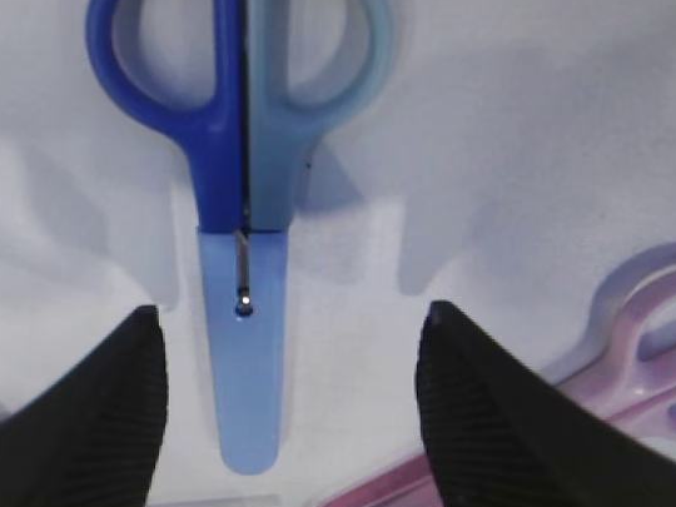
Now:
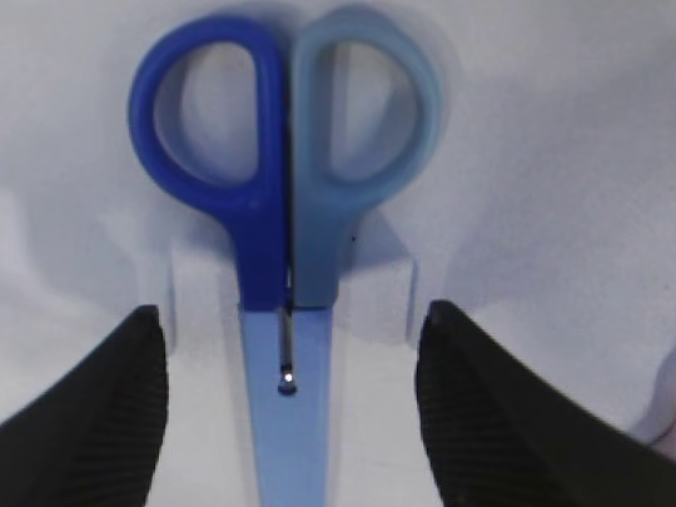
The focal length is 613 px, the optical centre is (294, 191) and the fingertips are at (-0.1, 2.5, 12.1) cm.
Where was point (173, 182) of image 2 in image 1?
[132, 104]
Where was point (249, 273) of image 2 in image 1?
[207, 195]
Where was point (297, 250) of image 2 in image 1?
[253, 175]
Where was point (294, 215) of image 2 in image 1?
[251, 139]
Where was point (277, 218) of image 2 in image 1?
[234, 141]
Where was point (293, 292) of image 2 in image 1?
[249, 215]
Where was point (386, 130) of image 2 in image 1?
[340, 57]
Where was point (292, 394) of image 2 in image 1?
[249, 316]
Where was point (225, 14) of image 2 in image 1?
out of view
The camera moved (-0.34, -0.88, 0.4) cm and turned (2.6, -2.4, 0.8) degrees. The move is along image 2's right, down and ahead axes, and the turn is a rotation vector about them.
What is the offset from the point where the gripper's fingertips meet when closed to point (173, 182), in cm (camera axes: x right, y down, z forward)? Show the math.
Same point in image 1: (132, 104)
Lens distortion: small
With the camera's turn undone = (132, 104) rotated by (-2.6, 2.4, -0.8) degrees = (159, 135)
Shift in y = 135 - 182 = -47 px
Pixels from centre = 135 - 191 = -56 px
Depth = (focal length * move down - pixels from centre * move ahead) / shift = (613 * (-0.88) - (-56) * 0.4) / (-47) = (-539.44 - (-22.4)) / (-47) = -517.04 / (-47) = 11.0 cm
Right of the camera = (x - centre x) * depth / focal length = (173 - 294) * 11.0 / 613 = -2.2 cm
Down from the camera = (y - centre y) * depth / focal length = (182 - 191) * 11.0 / 613 = -0.2 cm
From the fingertips = (right, down, depth) - fingertips = (-2.2, -0.2, 11.0) - (-0.1, 2.5, 12.1) = (-2.1, -2.7, -1.1) cm
Between the fingers? no
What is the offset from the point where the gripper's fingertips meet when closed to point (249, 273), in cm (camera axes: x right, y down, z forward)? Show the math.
Same point in image 1: (207, 195)
Lens distortion: small
With the camera's turn undone = (207, 195) rotated by (-2.6, 2.4, -0.8) degrees = (233, 224)
Shift in y = 224 - 273 = -49 px
Pixels from centre = 224 - 191 = 33 px
Depth = (focal length * move down - pixels from centre * move ahead) / shift = (613 * (-0.88) - 33 * 0.4) / (-49) = (-539.44 - 13.2) / (-49) = -552.64 / (-49) = 11.3 cm
Right of the camera = (x - centre x) * depth / focal length = (249 - 294) * 11.3 / 613 = -0.8 cm
Down from the camera = (y - centre y) * depth / focal length = (273 - 191) * 11.3 / 613 = 1.5 cm
From the fingertips = (right, down, depth) - fingertips = (-0.8, 1.5, 11.3) - (-0.1, 2.5, 12.1) = (-0.7, -1.0, -0.8) cm
Between the fingers? maybe
